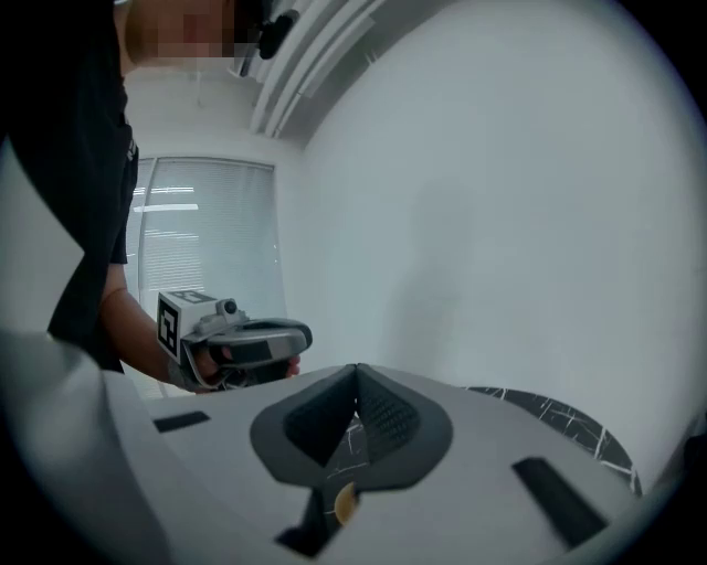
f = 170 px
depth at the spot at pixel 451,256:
0.580m
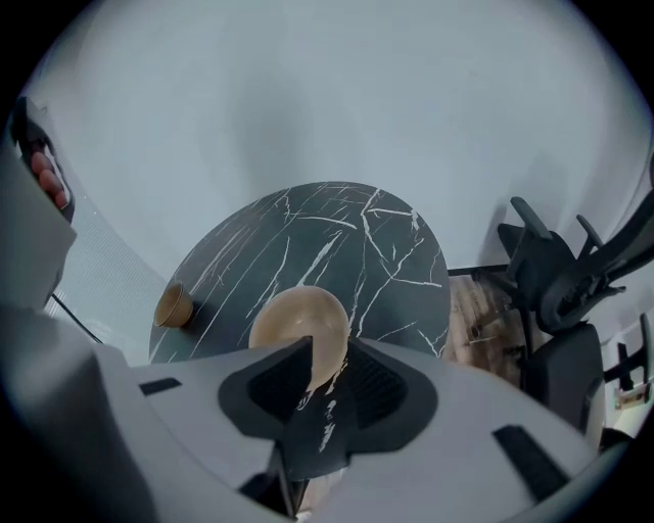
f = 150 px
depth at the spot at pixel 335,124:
0.418m
